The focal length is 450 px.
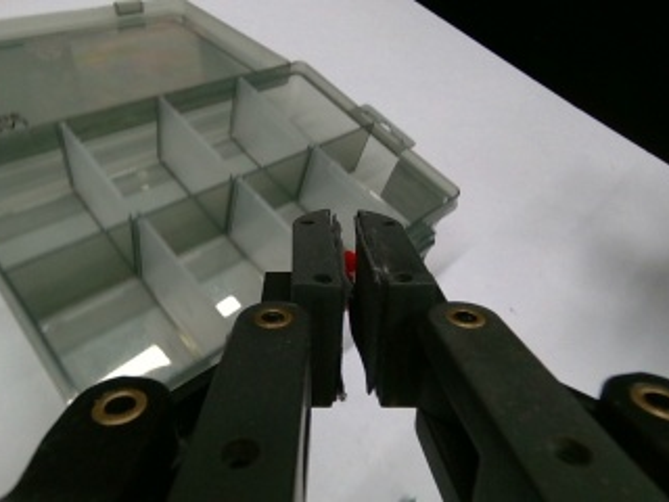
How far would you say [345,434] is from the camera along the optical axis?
0.602 ft

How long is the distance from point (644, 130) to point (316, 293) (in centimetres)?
74.0

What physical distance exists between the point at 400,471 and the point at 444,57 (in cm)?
38.1

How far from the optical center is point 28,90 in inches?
9.57

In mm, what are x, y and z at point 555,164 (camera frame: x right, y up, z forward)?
(176, 69, 369)

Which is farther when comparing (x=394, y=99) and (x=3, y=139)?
(x=394, y=99)

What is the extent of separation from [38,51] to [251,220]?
192mm

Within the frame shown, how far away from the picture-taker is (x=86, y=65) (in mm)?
271

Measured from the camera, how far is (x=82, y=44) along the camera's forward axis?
28.3cm

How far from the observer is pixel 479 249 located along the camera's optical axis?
0.278 meters

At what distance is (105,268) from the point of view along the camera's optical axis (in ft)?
0.592

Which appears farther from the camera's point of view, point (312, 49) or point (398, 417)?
point (312, 49)

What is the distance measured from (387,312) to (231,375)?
0.031 m

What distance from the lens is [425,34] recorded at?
1.495 feet

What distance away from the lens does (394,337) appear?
8.0cm

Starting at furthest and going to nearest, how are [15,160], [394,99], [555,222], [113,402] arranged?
[394,99] → [555,222] → [15,160] → [113,402]

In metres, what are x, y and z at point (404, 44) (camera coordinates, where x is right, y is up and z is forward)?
(0.065, 0.193, 0.425)

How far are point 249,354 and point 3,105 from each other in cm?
25.1

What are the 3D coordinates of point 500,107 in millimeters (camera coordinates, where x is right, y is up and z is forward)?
(145, 126, 402)

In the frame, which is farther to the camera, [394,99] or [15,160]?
[394,99]

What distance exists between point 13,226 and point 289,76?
0.171m

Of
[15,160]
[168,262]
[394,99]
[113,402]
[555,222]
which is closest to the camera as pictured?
[113,402]

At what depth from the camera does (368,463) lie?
0.179m
